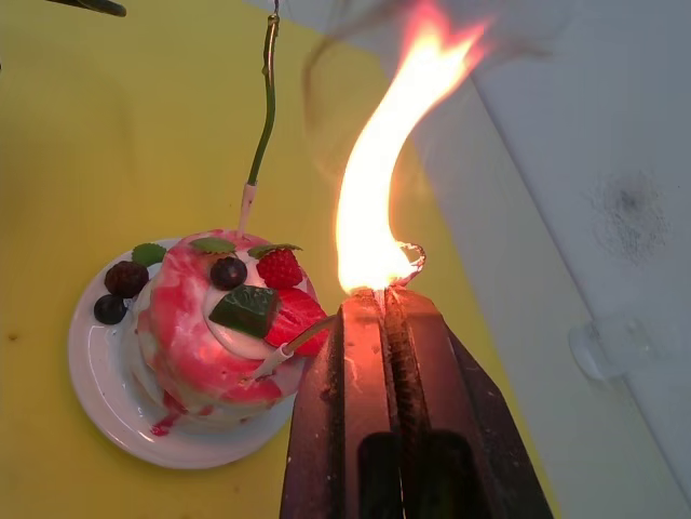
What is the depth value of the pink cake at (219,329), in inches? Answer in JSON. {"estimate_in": 6.3}
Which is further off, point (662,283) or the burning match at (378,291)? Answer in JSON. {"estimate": "point (662,283)"}
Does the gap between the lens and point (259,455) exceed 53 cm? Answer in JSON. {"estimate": false}
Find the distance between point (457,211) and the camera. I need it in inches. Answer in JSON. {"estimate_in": 19.3}
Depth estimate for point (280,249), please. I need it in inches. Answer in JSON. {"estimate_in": 7.2}
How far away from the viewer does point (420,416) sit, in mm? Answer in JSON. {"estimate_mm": 64}
